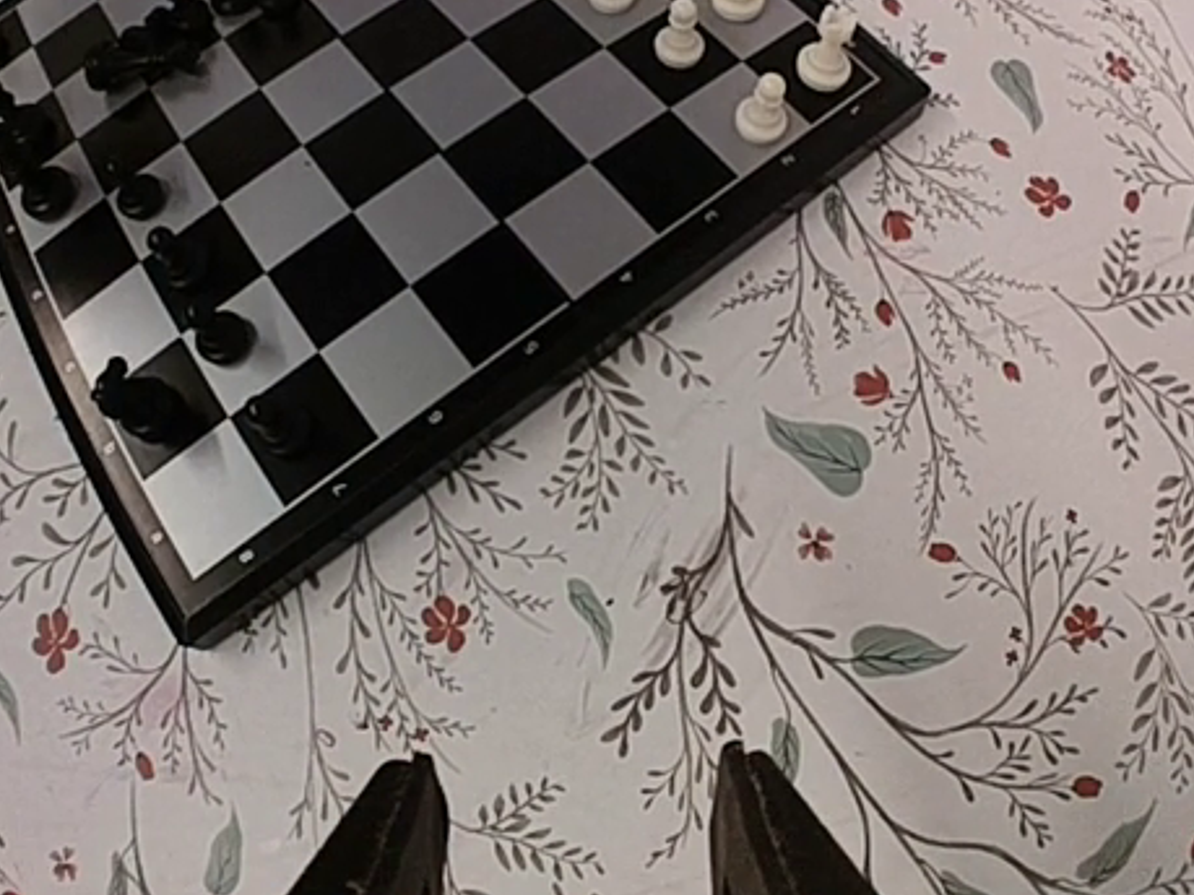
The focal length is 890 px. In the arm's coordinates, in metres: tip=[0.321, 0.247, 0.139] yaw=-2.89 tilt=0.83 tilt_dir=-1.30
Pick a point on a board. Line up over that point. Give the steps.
Board: pixel (448, 178)
Spot straight below the gripper: (585, 735)
Error right in the image ≈ -0.036 m
Error up in the image ≈ 0.158 m
Image right, in the arm's axes = (cos(yaw), sin(yaw)) = (cos(-2.89), sin(-2.89)) = (-0.969, -0.249)
Image up, in the arm's axes = (-sin(yaw), cos(yaw)) = (0.249, -0.969)
Move = error right × image right + error up × image up = -0.036 × (-0.969, -0.249) + 0.158 × (0.249, -0.969) = (0.074, -0.144) m
Target = tip + move = (0.321, 0.247) + (0.074, -0.144) = (0.395, 0.103) m
Length of the move = √(0.074² + (-0.144)²) = 0.162 m
Lined up already (within 0.02 m)? 0.162 ≥ 0.02, so no
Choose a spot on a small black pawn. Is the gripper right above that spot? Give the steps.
Small black pawn: pixel (282, 425)
Spot straight below the gripper: (585, 735)
Error right in the image ≈ -0.076 m
Error up in the image ≈ 0.079 m
Image right, in the arm's axes = (cos(yaw), sin(yaw)) = (cos(-2.89), sin(-2.89)) = (-0.969, -0.249)
Image up, in the arm's axes = (-sin(yaw), cos(yaw)) = (0.249, -0.969)
Move = error right × image right + error up × image up = -0.076 × (-0.969, -0.249) + 0.079 × (0.249, -0.969) = (0.093, -0.058) m
Target = tip + move = (0.321, 0.247) + (0.093, -0.058) = (0.414, 0.189) m
Length of the move = √(0.093² + (-0.058)²) = 0.110 m
Lined up (within 0.02 m)? 0.110 ≥ 0.02, so no
